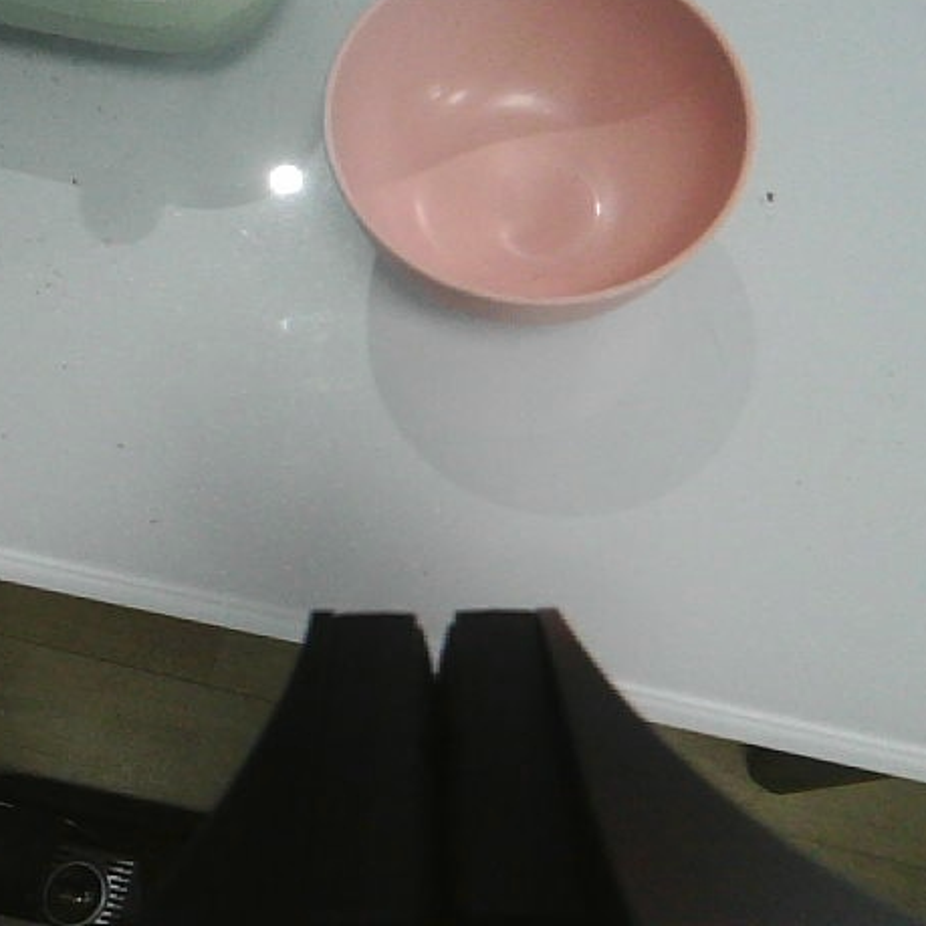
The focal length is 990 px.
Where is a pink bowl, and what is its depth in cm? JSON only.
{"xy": [537, 118], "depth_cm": 36.6}
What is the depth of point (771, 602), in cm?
32.0
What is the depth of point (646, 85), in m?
0.341
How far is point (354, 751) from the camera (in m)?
0.083
